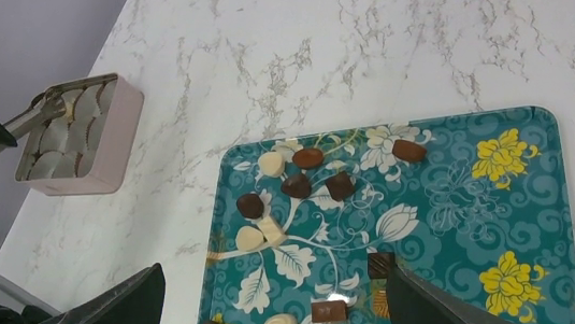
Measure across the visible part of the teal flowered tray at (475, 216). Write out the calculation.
Actual size ≈ 38.0 cm
Edge pixels: (205, 274), (570, 227)
Size in pixels = √((570 - 205)² + (274 - 227)²) = 368 px
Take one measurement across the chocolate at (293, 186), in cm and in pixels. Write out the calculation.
Actual size ≈ 3.3 cm
Edge pixels: (282, 186), (310, 186)
Size in pixels = 310 - 282 = 28 px
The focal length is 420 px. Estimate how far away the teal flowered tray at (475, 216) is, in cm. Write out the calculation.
Distance = focal length × actual size / size in pixels = 420 × 38.0 / 368 = 43.4 cm
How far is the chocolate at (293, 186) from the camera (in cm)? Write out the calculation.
Distance = focal length × actual size / size in pixels = 420 × 3.3 / 28 = 49.5 cm
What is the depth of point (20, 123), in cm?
71.5
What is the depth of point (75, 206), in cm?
67.2
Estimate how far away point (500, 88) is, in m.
0.445
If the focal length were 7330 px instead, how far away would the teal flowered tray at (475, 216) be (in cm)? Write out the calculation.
Distance = focal length × actual size / size in pixels = 7330 × 38.0 / 368 = 756.9 cm
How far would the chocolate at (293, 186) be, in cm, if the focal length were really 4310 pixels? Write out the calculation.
Distance = focal length × actual size / size in pixels = 4310 × 3.3 / 28 = 508.0 cm
